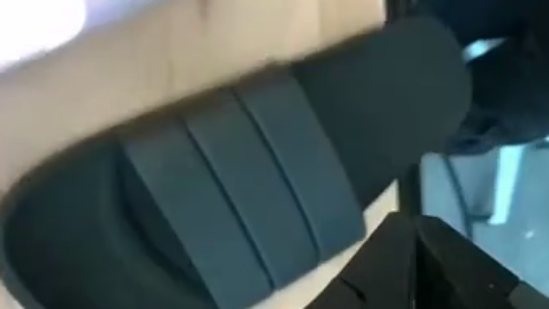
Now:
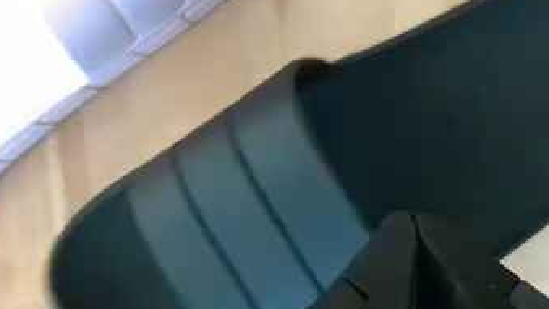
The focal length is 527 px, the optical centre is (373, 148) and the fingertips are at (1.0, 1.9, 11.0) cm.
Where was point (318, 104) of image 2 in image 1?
[309, 88]
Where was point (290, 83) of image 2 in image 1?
[290, 70]
